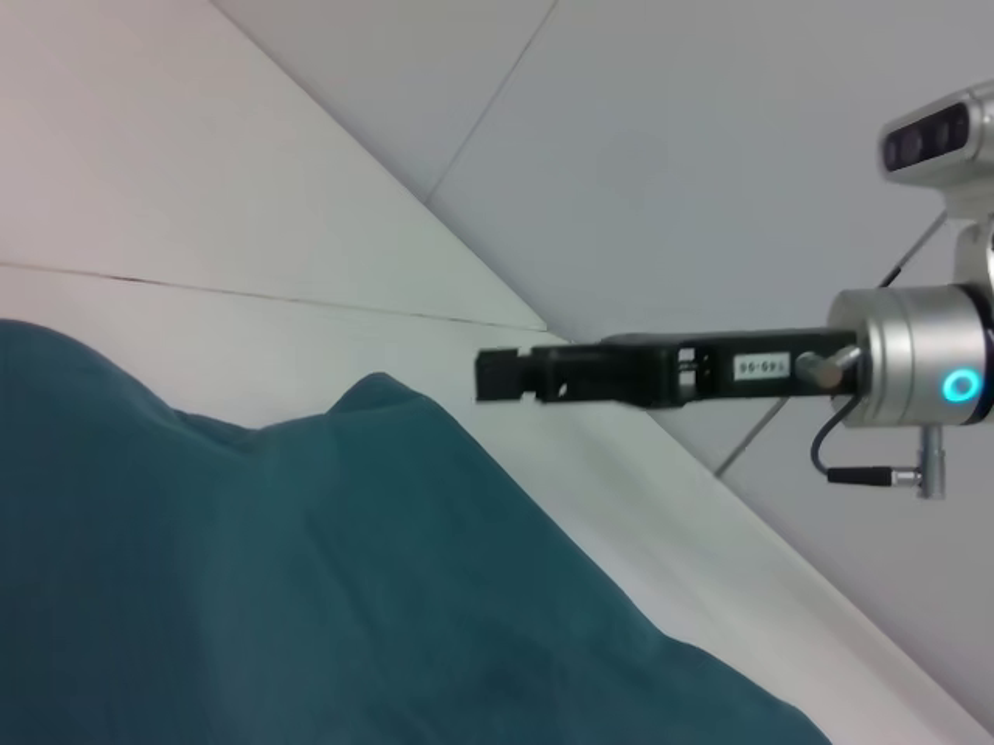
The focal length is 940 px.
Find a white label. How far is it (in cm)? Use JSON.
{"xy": [750, 365], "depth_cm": 38.2}
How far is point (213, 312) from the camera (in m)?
0.465
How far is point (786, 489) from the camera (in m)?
0.767
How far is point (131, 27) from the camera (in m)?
0.784
